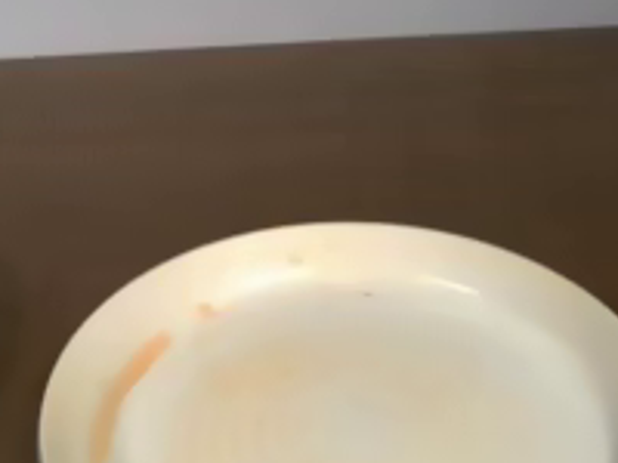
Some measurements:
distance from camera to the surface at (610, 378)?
34 centimetres
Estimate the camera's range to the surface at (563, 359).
35 centimetres
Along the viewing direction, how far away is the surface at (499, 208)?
46 centimetres
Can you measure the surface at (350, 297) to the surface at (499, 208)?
11 centimetres
